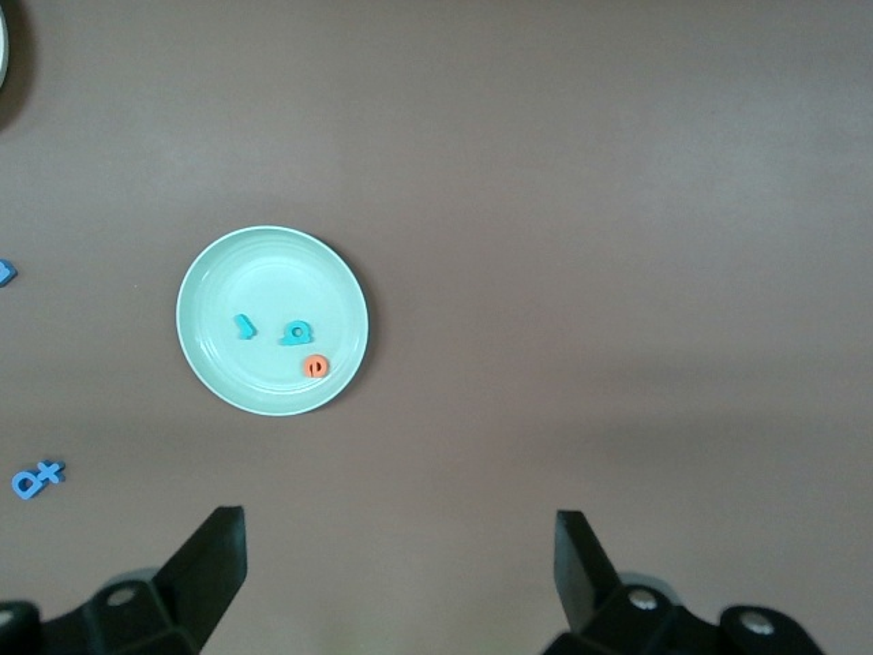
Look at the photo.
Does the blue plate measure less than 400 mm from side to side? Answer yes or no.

yes

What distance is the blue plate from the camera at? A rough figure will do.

556 mm

